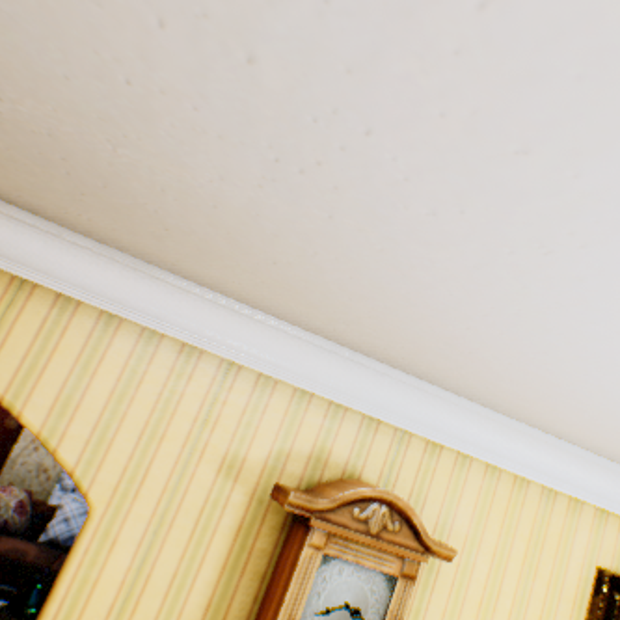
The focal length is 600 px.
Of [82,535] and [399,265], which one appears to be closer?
[399,265]

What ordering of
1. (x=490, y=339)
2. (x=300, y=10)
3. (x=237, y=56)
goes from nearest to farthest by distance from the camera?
(x=300, y=10) < (x=237, y=56) < (x=490, y=339)

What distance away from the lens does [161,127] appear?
1.23 m

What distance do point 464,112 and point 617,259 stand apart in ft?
1.36

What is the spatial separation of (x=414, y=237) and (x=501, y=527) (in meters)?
1.95

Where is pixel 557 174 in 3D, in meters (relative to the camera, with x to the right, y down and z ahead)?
(0.36, -0.20, 0.82)

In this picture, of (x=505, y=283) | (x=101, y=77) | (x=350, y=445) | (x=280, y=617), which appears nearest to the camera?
(x=101, y=77)

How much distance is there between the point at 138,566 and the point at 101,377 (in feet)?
2.36

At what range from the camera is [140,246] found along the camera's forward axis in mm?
2204

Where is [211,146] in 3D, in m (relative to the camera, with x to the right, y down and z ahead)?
(-0.18, -0.32, 1.21)

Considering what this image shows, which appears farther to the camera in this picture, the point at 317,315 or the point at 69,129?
the point at 317,315

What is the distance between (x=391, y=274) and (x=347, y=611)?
4.43ft

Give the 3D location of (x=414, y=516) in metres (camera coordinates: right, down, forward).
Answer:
(0.40, 0.78, 2.21)

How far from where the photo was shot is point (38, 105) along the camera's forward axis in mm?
1372

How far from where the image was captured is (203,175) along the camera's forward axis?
137 cm

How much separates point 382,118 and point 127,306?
177cm

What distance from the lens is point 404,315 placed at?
5.79 ft

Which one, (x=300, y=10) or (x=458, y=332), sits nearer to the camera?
(x=300, y=10)

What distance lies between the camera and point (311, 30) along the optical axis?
2.54 feet

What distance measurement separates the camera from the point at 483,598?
2.57 m

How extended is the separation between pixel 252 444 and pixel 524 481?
4.22 ft

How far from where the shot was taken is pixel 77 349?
242 cm

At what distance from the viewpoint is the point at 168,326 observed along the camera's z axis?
8.06 ft
